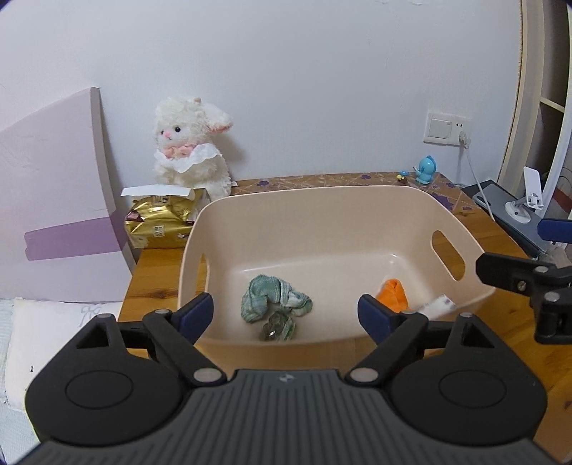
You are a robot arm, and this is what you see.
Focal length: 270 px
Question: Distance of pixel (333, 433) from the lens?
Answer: The depth is 1.6 inches.

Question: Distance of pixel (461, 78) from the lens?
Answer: The depth is 19.5 inches.

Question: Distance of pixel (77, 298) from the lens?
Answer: The depth is 22.5 inches.

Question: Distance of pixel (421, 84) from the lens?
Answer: The depth is 20.0 inches.

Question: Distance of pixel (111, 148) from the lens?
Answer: The depth is 19.4 inches.

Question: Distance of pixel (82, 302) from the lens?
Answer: The depth is 23.0 inches.

